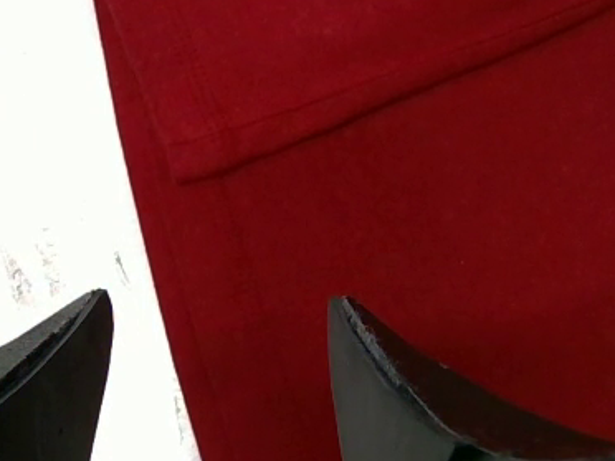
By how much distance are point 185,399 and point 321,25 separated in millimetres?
140

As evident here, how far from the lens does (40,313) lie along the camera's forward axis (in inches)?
8.81

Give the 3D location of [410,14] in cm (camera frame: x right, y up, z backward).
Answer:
(3.6, 7.7, -23.3)

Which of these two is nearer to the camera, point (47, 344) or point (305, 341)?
point (47, 344)

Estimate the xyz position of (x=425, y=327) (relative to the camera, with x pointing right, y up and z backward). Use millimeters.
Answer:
(38, -32, -214)

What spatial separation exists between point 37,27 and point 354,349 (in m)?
0.203

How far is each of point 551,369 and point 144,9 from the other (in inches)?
7.43

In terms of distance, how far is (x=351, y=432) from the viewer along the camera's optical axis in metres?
0.121

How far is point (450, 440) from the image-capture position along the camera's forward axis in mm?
71

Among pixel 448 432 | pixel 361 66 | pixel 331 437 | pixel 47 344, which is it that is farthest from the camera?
pixel 361 66

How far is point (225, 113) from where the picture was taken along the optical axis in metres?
0.228

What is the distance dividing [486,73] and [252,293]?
0.364ft

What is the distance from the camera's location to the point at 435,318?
0.214 m

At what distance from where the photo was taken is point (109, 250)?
0.228 m

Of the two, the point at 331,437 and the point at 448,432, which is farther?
the point at 331,437

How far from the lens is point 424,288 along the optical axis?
0.216 meters

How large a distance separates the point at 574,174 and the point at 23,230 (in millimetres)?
194

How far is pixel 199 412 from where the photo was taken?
21.3 cm

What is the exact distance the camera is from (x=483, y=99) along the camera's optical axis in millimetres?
228

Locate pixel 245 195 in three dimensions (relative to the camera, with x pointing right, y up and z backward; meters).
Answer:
(-0.022, 0.012, -0.225)

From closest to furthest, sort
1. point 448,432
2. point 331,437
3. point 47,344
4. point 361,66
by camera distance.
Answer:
point 448,432
point 47,344
point 331,437
point 361,66

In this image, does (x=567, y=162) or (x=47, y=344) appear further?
(x=567, y=162)

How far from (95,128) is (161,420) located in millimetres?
111
